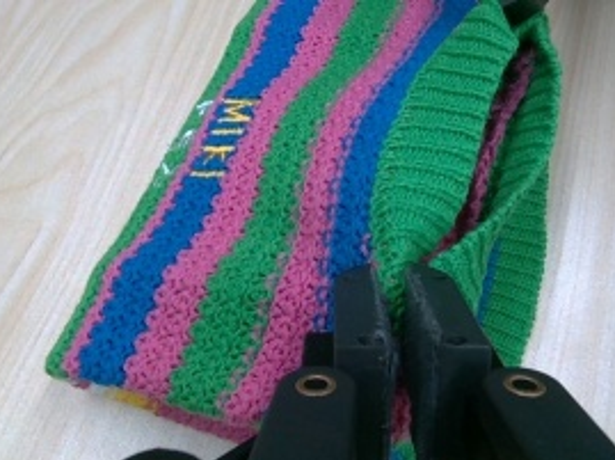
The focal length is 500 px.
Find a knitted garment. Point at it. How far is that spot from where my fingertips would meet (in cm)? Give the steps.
Where the fingertips would meet: pixel (387, 307), depth ≈ 11.4 cm
Knitted garment: pixel (357, 156), depth ≈ 11.9 cm
Ahead = object depth - fingertip depth = 11.9 - 11.4 = 0.5 cm
Right of the fingertips ≈ -0.7 cm
Down from the fingertips ≈ -3.6 cm
Straight-line distance = sqrt(ahead^2 + right^2 + down^2) = sqrt(0.5^2 + (-0.7)^2 + (-3.6)^2) = 3.7 cm
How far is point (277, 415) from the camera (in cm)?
6.5
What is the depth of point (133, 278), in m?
0.119
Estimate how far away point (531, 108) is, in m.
0.129
